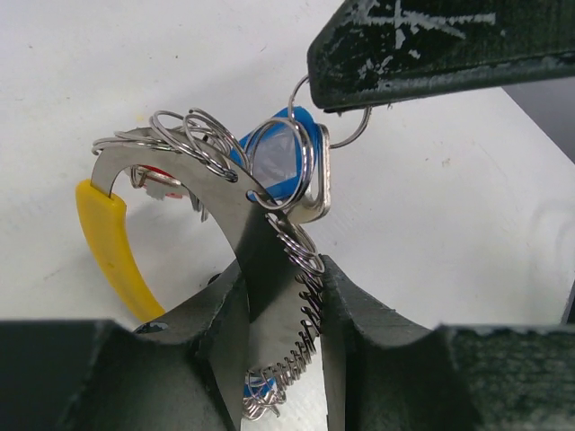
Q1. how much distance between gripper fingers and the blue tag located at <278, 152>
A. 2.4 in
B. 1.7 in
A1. A

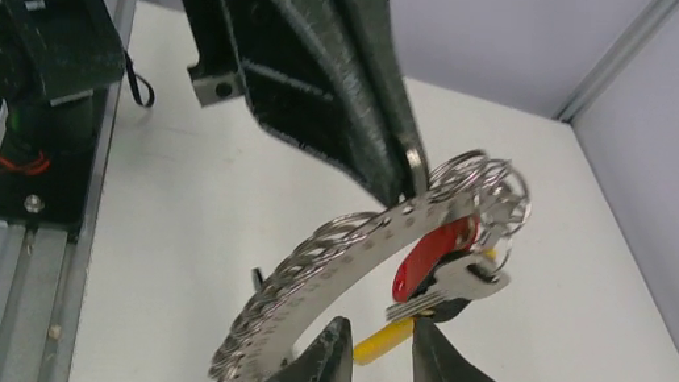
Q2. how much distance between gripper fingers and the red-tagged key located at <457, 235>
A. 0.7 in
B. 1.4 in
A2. B

